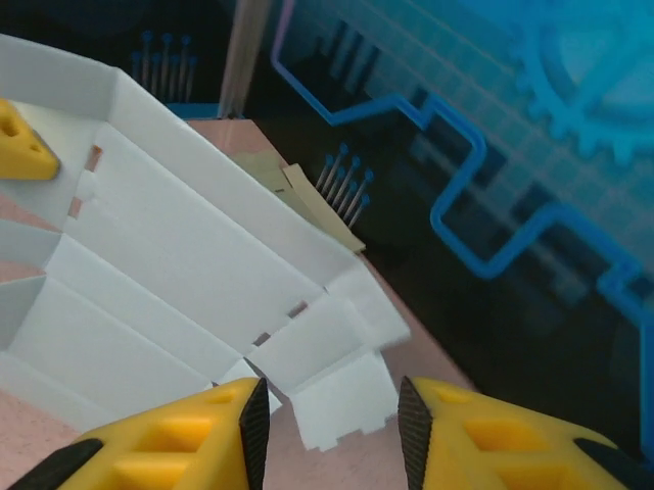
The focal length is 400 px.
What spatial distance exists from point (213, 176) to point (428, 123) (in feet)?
1.487

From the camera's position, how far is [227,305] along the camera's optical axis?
0.260 meters

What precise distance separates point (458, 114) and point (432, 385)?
20.93 inches

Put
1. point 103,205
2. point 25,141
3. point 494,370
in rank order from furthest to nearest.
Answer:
1. point 494,370
2. point 103,205
3. point 25,141

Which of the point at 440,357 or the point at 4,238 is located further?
the point at 440,357

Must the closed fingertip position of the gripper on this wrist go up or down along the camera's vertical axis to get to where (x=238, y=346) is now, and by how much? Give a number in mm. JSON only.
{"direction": "down", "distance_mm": 34}

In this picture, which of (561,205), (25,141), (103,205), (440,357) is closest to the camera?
(25,141)

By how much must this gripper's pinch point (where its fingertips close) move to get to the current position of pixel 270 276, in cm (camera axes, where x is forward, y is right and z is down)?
(14.4, -3.6, -1.9)

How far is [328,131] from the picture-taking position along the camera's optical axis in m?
0.735

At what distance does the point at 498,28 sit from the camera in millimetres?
483

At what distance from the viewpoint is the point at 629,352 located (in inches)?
17.79

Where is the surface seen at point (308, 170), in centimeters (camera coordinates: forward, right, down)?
(79.9, -4.1, -15.6)

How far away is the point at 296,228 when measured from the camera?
209 millimetres

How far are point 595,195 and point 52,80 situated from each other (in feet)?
1.644

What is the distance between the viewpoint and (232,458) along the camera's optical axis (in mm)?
63

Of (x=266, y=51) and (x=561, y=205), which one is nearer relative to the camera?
(x=561, y=205)

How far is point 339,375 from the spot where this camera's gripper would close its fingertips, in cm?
17.0

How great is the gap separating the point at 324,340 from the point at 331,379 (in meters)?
0.030

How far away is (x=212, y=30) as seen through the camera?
0.785 meters

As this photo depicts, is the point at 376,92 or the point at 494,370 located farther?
the point at 376,92

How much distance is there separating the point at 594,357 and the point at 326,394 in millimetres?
392

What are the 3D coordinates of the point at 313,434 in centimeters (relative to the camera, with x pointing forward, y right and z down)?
(27.0, -1.0, 12.5)

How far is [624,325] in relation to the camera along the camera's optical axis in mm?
450

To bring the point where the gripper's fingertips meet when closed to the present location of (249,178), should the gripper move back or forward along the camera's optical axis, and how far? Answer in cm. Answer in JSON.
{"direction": "forward", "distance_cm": 10.5}

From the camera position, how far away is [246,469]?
0.239 feet

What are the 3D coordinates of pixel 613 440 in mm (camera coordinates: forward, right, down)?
(476, 343, 230)

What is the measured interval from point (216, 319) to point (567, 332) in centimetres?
44.4
